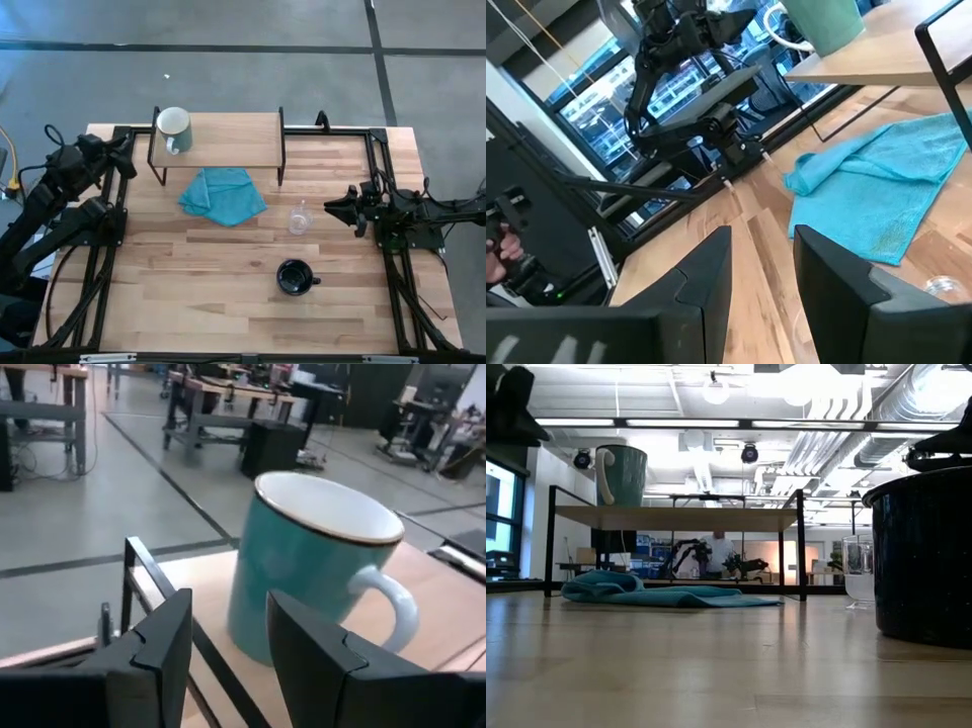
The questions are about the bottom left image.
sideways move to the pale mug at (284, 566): right 3.7 cm
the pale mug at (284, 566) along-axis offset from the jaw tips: 8.5 cm
